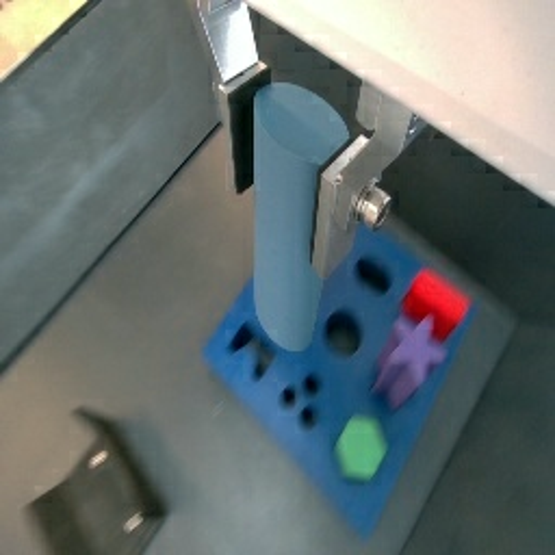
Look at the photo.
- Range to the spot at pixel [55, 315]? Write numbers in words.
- Four hundred ninety-nine millimetres.
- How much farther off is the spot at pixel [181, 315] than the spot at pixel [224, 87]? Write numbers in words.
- Three hundred fifty-one millimetres.
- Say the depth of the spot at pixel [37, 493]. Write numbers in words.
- Four hundred twenty-one millimetres.
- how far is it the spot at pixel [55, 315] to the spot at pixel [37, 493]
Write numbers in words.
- One hundred eighty-one millimetres.
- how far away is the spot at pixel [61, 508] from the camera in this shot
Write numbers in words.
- Three hundred ninety-six millimetres.
